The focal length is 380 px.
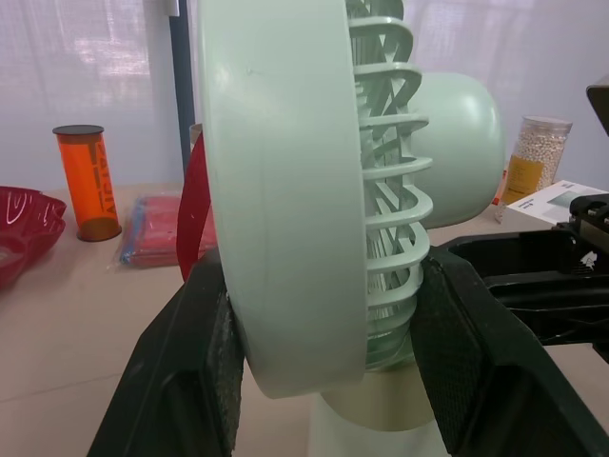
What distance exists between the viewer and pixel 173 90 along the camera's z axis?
67.8cm

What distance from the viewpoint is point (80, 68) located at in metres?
0.612

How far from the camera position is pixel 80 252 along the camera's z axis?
40.0 cm

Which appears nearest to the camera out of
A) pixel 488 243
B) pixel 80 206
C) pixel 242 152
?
pixel 242 152

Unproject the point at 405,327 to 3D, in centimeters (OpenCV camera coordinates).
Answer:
(2.2, 2.2, 8.2)

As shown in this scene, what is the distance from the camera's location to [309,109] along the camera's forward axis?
0.062 metres

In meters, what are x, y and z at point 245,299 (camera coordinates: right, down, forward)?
(-0.011, 0.012, 0.065)

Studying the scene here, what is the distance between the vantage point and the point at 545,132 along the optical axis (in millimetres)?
457

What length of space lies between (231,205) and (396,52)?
0.153 ft

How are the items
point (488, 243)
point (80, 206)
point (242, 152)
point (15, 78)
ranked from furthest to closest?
1. point (15, 78)
2. point (80, 206)
3. point (488, 243)
4. point (242, 152)

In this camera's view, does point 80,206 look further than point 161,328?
Yes

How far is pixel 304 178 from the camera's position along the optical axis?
6.2cm

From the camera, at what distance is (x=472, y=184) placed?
10.5cm

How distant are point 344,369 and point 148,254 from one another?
34.2 centimetres

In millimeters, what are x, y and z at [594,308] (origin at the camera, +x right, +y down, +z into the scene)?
(94, 26, 120)

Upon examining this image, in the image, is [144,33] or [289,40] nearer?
[289,40]

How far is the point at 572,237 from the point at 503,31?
88.5 cm

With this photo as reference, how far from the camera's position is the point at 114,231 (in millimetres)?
437

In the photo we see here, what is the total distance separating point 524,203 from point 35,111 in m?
0.729

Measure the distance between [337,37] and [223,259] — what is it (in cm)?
4.3

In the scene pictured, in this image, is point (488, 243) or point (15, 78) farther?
point (15, 78)

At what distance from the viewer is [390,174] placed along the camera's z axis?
0.072 metres

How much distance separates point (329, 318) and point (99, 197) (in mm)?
422
